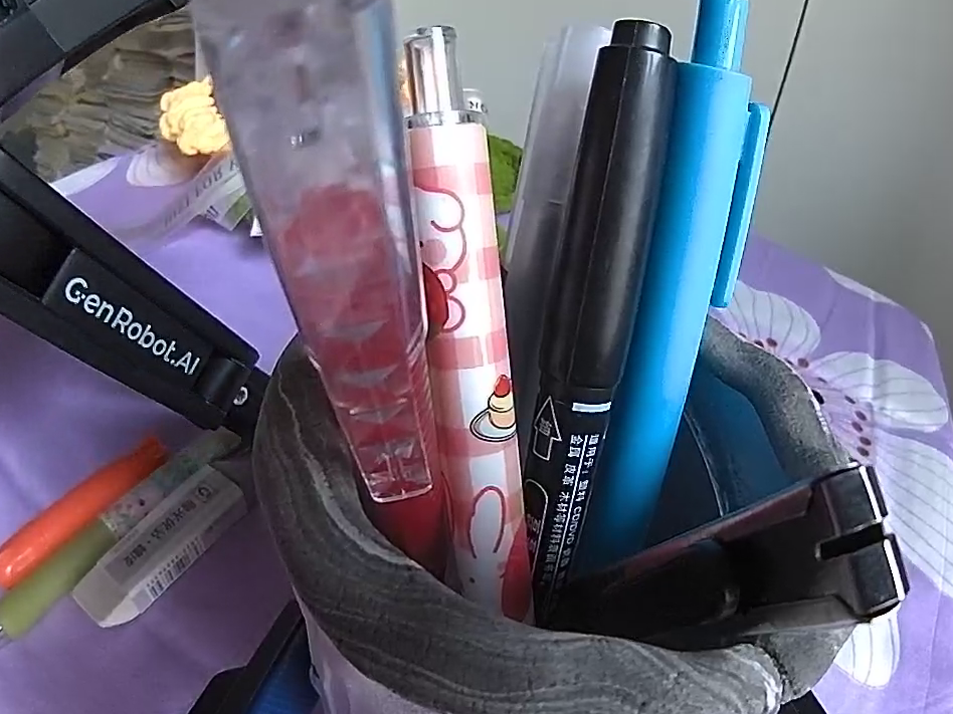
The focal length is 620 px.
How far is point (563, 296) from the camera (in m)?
0.079
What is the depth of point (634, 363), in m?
0.083
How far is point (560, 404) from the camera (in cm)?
8.4
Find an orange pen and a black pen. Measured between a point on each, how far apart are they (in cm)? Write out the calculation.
Orange pen: at (104, 487), depth: about 15.1 cm
Black pen: at (590, 314), depth: about 7.7 cm
Gap in the image plane: about 13.0 cm
Depth gap = 15.1 - 7.7 = 7.4 cm
Distance = sqrt(gap in the image plane^2 + depth gap^2) = sqrt(13.0^2 + 7.4^2) = 15.0 cm
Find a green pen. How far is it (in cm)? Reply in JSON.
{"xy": [20, 610], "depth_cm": 12.1}
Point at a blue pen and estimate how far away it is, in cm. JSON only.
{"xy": [718, 134], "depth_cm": 6.5}
